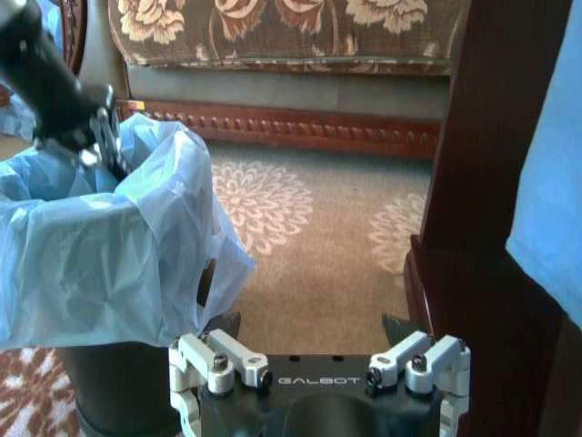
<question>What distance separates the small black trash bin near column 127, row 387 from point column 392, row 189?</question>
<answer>around 76.4 centimeters</answer>
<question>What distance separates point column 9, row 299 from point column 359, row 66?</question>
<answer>around 72.1 centimeters</answer>
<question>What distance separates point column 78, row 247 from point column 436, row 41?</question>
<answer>around 75.0 centimeters</answer>
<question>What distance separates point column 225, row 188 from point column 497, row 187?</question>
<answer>around 68.1 centimeters</answer>
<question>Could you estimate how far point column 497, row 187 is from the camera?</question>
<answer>around 50.5 centimeters</answer>
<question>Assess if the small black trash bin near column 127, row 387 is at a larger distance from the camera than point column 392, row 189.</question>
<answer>no</answer>
